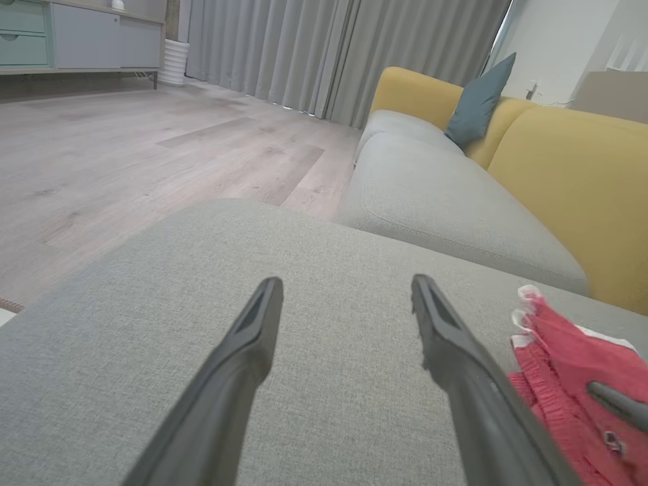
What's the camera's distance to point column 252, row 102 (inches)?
134.1 inches.

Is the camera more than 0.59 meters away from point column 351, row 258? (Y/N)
N.

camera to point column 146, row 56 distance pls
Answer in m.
2.547 meters.

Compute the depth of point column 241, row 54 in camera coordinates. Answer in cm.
358.9 centimeters.

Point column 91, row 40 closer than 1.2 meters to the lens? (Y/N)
N.

